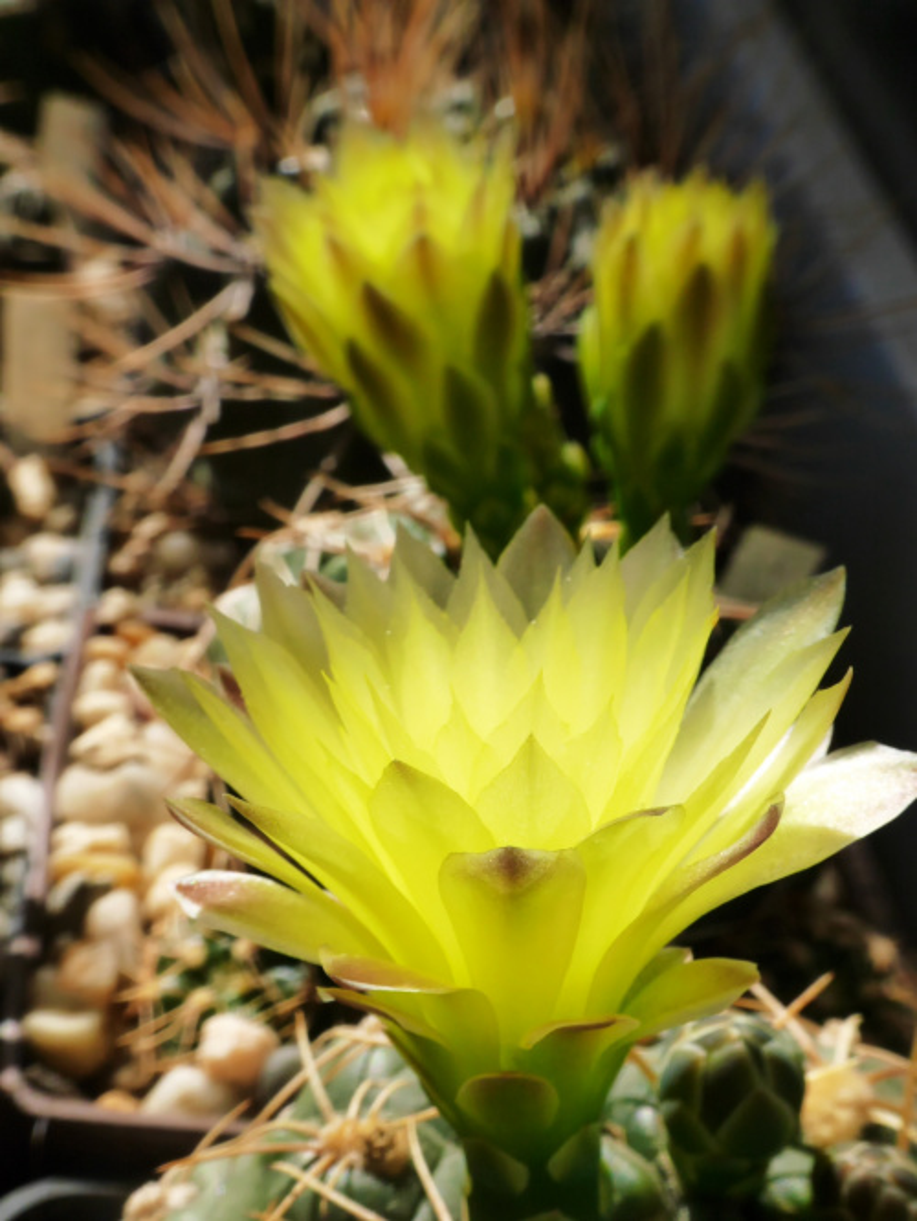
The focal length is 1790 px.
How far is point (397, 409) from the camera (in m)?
0.189
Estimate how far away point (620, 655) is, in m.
0.138
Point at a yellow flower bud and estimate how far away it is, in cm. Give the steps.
Pixel: (675, 336)
Endpoints: (646, 530), (697, 171)
Size in pixels = √((697 - 646)² + (530 - 171)²) = 363 px
True size ≈ 3.8 cm
Depth = focal length × true size / size in pixels = 1790 × 3.8 / 363 = 18.7 cm
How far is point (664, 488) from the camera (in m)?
0.195
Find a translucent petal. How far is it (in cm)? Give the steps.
Pixel: (751, 673)
Endpoints: (666, 781), (833, 572)
Size in pixels = √((833 - 666)² + (781 - 572)²) = 268 px
True size ≈ 2.1 cm
Depth = focal length × true size / size in pixels = 1790 × 2.1 / 268 = 14.0 cm
